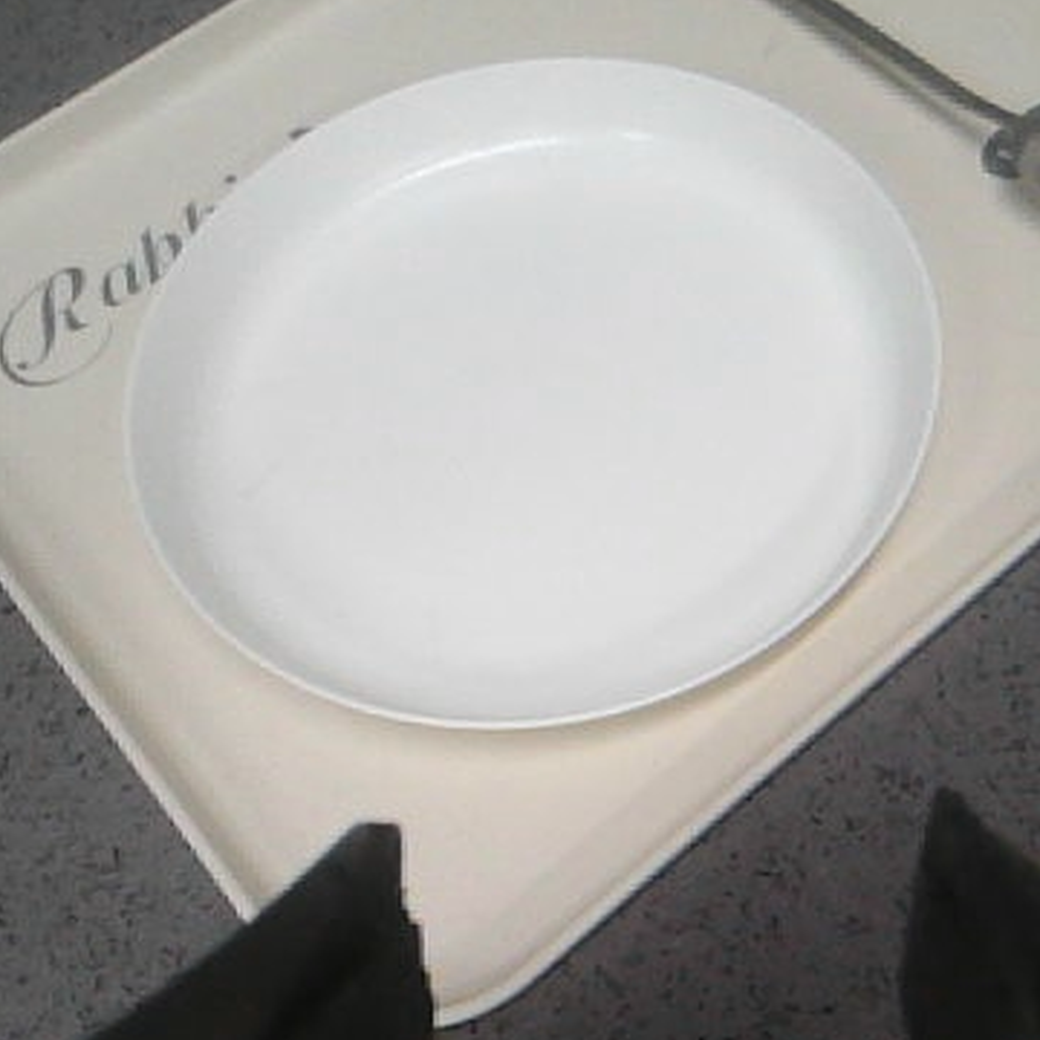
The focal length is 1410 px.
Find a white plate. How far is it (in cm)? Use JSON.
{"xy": [538, 382], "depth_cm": 33.9}
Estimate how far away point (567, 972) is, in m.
0.276
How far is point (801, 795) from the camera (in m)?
0.288
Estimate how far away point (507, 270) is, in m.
0.356
